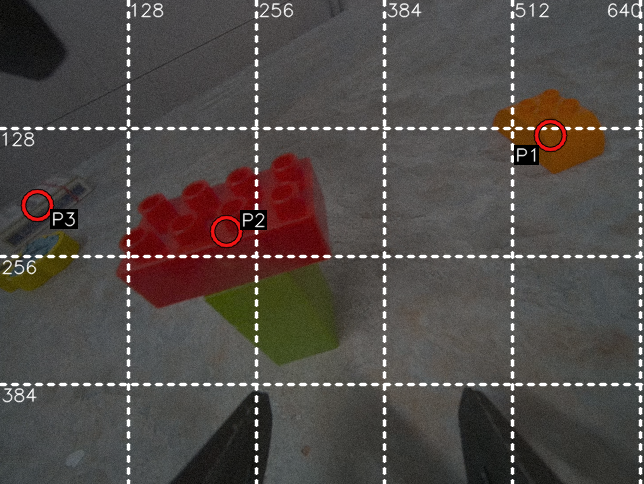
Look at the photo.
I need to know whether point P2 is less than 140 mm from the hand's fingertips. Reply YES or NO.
YES

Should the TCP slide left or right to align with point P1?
right

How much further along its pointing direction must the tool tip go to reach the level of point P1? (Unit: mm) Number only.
116

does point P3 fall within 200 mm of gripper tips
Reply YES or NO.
NO

